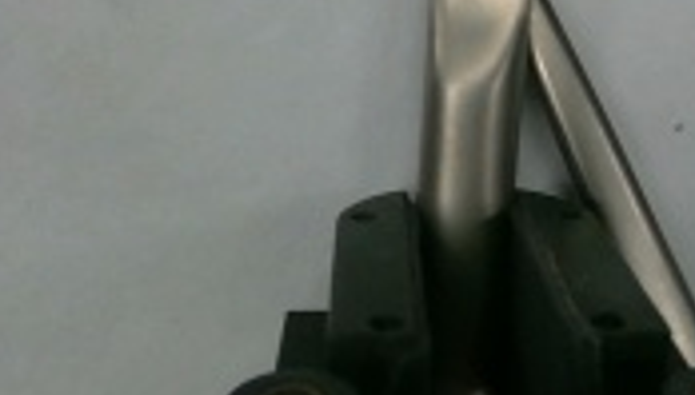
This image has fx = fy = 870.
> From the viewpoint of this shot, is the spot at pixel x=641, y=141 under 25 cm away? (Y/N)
Y.
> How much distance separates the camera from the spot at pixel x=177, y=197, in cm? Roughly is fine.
11 cm.
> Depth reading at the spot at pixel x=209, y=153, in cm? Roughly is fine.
11 cm.
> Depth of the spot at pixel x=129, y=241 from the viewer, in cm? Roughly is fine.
11 cm.
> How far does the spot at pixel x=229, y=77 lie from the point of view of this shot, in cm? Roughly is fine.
11 cm.
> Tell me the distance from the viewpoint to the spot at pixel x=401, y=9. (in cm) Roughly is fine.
11 cm.
